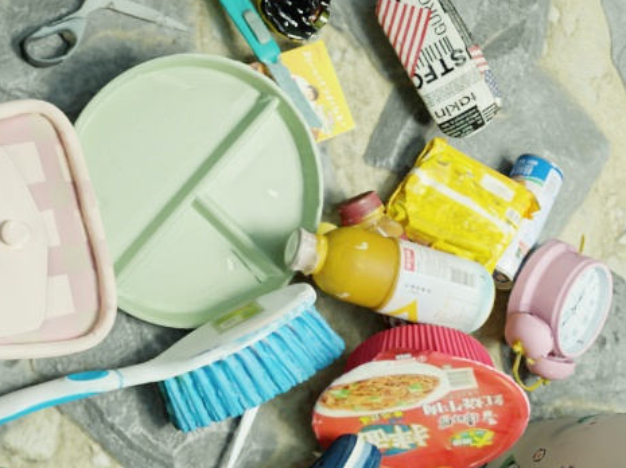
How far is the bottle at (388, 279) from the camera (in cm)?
108.2
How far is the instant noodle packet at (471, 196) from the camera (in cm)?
119.0
